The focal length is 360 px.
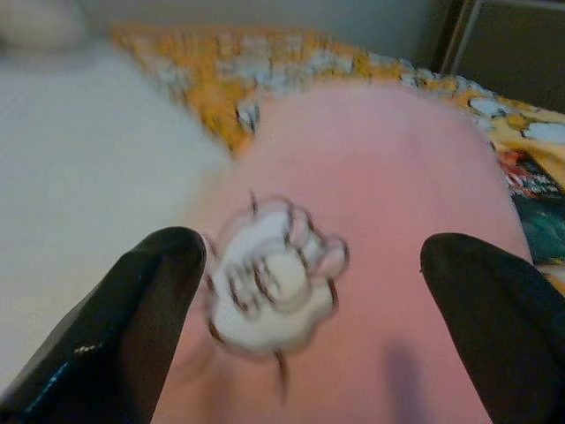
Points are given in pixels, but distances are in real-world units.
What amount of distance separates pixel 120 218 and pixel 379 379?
331 mm

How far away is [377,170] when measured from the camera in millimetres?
230

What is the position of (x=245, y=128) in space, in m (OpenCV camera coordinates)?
(-0.066, -0.137, 0.597)

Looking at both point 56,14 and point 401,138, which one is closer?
point 401,138

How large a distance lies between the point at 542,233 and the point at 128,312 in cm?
45.1

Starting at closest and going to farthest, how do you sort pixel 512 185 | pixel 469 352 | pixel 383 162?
pixel 469 352
pixel 383 162
pixel 512 185

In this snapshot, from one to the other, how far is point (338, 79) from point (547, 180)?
0.553m

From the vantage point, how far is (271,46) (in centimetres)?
109.1

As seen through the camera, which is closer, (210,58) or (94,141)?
(94,141)

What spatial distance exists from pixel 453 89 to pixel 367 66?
24.6cm

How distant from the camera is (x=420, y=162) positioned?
0.238m

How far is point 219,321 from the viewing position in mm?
173

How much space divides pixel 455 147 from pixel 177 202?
30.4cm

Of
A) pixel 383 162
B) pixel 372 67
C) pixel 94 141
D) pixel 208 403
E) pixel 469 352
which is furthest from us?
pixel 372 67

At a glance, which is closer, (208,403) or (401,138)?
(208,403)

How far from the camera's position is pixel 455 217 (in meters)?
0.209

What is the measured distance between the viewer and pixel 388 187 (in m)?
0.219

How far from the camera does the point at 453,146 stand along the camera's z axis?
26.2 centimetres

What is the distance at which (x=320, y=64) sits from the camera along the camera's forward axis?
97.7 centimetres

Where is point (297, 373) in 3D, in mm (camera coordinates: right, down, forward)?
(5, 70, 159)

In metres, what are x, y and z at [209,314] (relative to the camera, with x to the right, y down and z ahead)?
(-0.037, 0.049, 0.176)

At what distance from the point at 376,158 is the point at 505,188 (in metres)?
0.098

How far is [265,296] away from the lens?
0.177 metres
